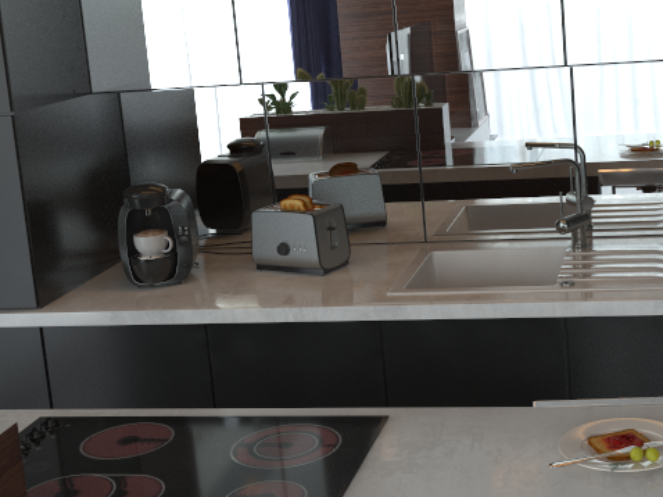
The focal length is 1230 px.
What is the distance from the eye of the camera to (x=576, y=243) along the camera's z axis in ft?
12.0

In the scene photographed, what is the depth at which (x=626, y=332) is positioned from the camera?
3.15 meters

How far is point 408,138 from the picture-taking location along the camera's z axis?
12.7ft

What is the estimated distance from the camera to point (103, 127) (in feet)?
13.1

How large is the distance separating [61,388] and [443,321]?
3.75 ft

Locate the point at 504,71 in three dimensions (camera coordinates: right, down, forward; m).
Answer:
(0.53, -0.55, 3.74)

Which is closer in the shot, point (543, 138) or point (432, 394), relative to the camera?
point (432, 394)

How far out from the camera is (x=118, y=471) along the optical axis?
2.36 m

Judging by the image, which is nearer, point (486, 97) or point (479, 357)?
point (479, 357)

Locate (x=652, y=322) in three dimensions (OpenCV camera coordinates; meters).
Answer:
(0.83, 0.19, 3.13)

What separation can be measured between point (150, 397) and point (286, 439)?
3.98 feet

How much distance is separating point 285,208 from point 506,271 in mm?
704

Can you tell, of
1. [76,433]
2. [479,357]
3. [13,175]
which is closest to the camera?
[76,433]

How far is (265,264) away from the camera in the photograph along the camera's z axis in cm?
376

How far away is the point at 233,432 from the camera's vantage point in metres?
2.49

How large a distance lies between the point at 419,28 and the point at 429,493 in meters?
1.81

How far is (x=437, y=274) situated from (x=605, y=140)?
663mm

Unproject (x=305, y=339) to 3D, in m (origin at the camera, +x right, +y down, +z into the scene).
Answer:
(-0.07, 0.25, 3.39)

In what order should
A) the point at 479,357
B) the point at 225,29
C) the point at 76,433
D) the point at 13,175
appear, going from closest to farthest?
the point at 76,433 < the point at 479,357 < the point at 13,175 < the point at 225,29

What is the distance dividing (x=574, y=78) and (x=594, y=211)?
0.42m

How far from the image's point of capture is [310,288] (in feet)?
11.6

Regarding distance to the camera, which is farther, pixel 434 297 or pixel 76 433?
pixel 434 297

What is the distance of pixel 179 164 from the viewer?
410 cm
